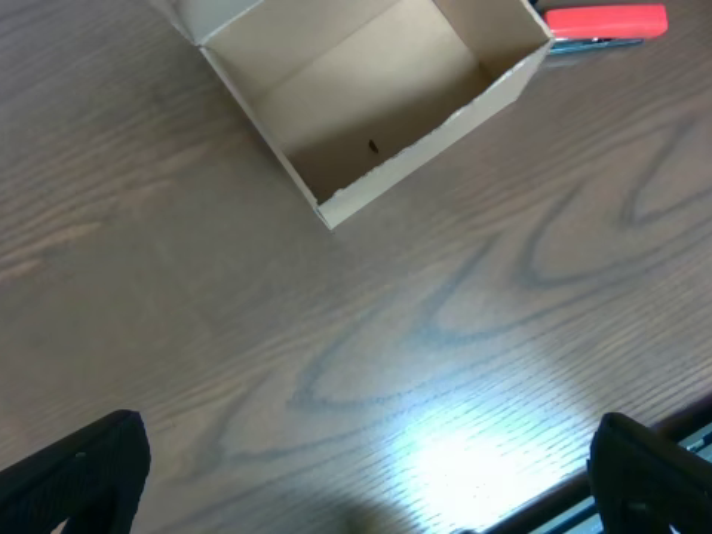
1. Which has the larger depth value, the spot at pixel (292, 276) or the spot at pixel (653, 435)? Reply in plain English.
The spot at pixel (292, 276) is further away.
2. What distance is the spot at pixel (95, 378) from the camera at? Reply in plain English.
The camera is 40.5cm from the spot at pixel (95, 378).
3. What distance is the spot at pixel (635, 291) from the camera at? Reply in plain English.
It's 38.7cm away.
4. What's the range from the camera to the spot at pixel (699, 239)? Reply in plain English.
It's about 38.8cm away.
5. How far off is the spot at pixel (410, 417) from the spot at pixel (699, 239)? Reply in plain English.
Straight line: 27.8cm.
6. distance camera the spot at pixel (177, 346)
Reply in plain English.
The camera is 40.3cm from the spot at pixel (177, 346).
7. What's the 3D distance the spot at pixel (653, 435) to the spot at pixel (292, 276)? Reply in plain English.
I'd say 34.0cm.
